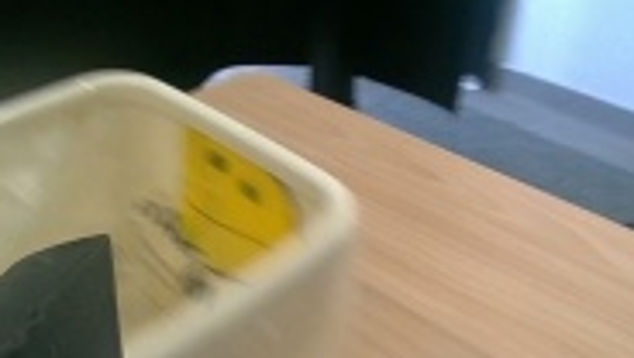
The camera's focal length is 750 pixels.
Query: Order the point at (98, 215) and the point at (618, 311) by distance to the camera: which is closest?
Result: The point at (98, 215) is in front.
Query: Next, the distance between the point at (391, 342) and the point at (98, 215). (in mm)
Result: My estimate is 169 mm.
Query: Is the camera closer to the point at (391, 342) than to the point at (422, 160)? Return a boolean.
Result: True
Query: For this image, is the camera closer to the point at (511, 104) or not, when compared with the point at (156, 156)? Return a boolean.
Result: False
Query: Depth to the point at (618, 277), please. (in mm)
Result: Looks like 452 mm.
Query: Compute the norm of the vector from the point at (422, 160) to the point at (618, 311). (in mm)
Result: roughly 192 mm
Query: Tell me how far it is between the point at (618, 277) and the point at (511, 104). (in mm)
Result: roughly 1631 mm
